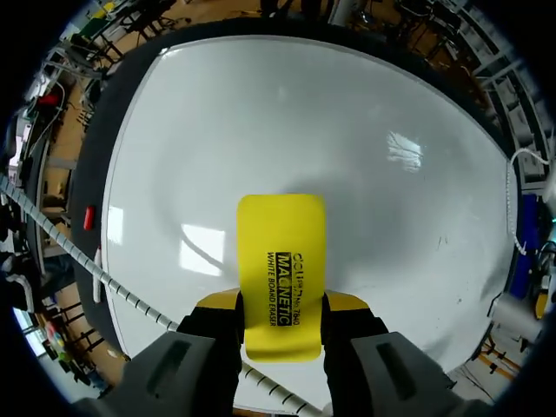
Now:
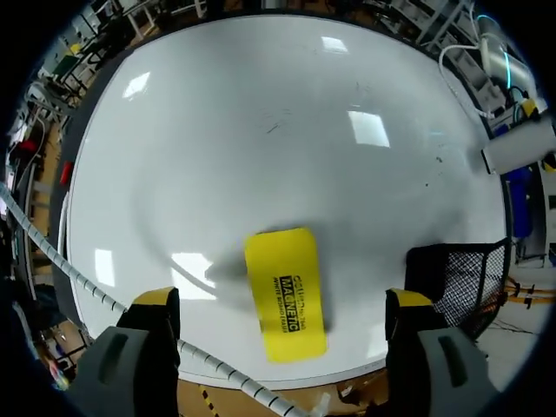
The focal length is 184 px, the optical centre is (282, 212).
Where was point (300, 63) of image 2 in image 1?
[407, 200]
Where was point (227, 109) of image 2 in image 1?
hidden
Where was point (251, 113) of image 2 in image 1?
[344, 277]
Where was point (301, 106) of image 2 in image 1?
[388, 273]
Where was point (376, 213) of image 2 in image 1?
hidden
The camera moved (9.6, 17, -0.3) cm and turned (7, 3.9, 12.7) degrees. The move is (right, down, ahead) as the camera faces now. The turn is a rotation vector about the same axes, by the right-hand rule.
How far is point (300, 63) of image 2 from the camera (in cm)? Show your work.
In image 1: (407, 200)
Lens distortion: too large to triangulate
Estimated depth ≈ 17.6 cm
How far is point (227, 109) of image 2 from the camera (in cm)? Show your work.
In image 1: hidden, so can't triangulate
Estimated depth ≈ 16.3 cm
